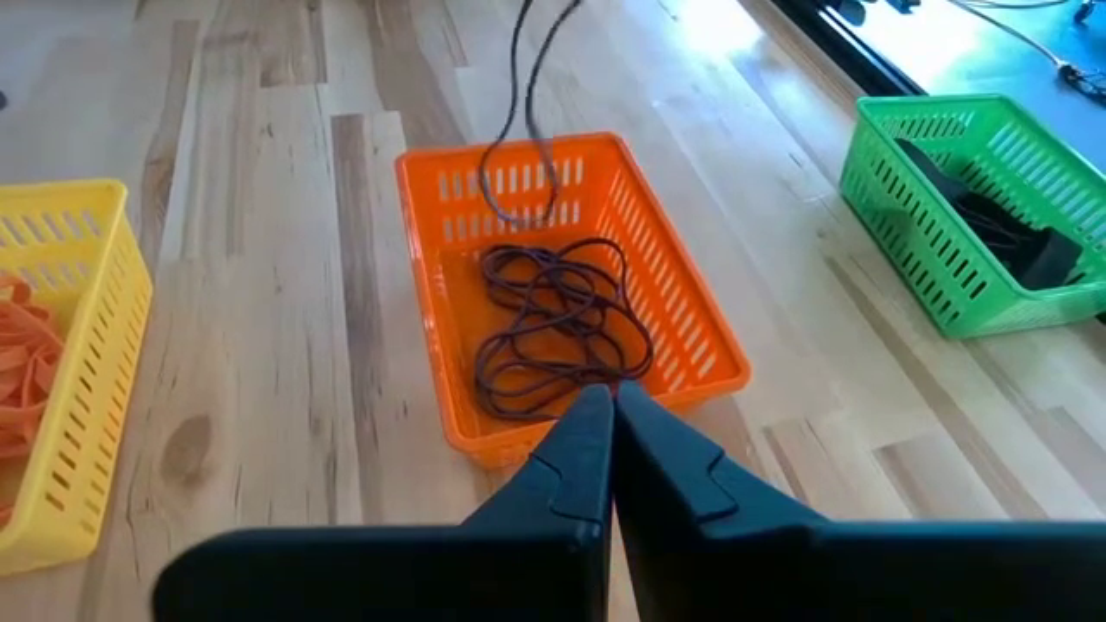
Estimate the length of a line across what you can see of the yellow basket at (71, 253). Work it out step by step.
True size ≈ 14.7 cm
Edge pixels: (76, 182), (76, 558)
Apparent size = 558 − 182 = 376 px
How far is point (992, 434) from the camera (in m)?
0.27
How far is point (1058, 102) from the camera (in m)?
2.18
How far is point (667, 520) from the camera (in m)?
0.07
